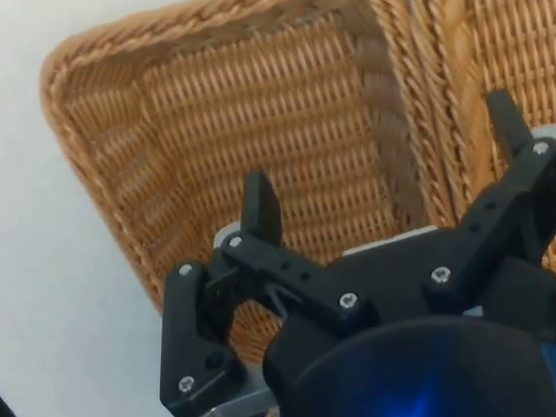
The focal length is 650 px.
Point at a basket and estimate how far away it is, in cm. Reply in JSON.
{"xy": [281, 73], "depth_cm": 38.4}
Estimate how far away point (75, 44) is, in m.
0.325
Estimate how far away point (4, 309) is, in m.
0.518
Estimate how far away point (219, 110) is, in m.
0.400
